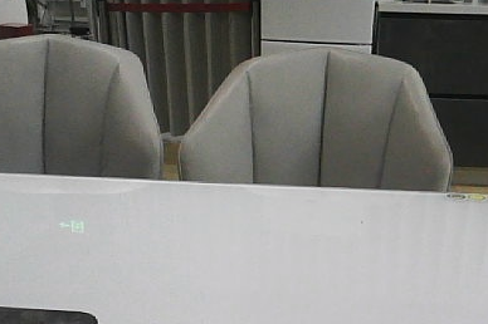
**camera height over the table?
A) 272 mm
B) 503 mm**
A)

